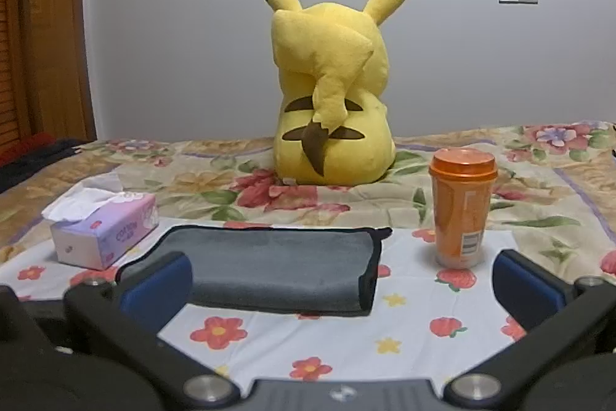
- If the orange cup tows the yellow Pikachu plush behind it, which way is the pair heading in the image, left or right?
- right
- If a sheet were pulled sideways across the picture so it covered the yellow Pikachu plush before the orange cup, which side would it come from, left or right?
- left
- Suppose the image is a map with north at the bottom. Is the orange cup north of the yellow Pikachu plush?
- yes
- If the picture were flipped upside down, would the orange cup be below the yellow Pikachu plush?
- no
- Scanning sideways across the image, starting from which edge, left or right, would the tissue box near (94, 242) turn up later?
- right
- If the yellow Pikachu plush and the orange cup were towed in a line straight toward the camera, would the orange cup be in front?
- yes
